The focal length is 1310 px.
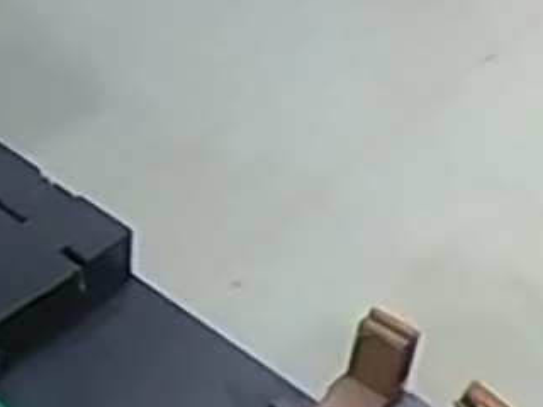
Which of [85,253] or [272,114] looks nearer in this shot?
[85,253]

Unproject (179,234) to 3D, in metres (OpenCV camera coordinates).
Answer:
(-0.083, 0.028, 1.171)

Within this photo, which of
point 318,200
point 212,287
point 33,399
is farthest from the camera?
point 318,200

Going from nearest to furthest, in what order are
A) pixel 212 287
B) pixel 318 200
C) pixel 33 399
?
pixel 33 399 → pixel 212 287 → pixel 318 200

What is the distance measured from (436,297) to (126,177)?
1.126ft

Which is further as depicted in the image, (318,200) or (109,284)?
(318,200)

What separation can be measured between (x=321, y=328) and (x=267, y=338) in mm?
46

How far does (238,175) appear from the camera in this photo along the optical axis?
51.13 inches

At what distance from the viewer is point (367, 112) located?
133.3 cm

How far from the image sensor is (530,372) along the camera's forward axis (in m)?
1.062

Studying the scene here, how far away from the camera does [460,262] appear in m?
1.148

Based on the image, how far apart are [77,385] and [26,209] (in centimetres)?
8.8

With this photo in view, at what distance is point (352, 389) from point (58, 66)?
3.241ft

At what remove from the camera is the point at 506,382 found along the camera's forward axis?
3.483 feet

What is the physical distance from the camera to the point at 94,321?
23.08 inches

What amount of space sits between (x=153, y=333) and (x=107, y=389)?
0.037 m

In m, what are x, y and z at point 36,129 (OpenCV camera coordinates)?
(-0.260, -0.082, 1.436)

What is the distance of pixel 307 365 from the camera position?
1046 mm

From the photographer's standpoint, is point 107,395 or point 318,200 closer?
point 107,395

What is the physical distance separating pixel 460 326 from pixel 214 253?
0.222m

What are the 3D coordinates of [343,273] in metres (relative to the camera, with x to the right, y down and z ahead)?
(0.062, 0.061, 1.138)

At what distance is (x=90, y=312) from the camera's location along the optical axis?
0.587m

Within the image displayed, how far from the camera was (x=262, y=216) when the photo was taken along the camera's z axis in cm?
123.5
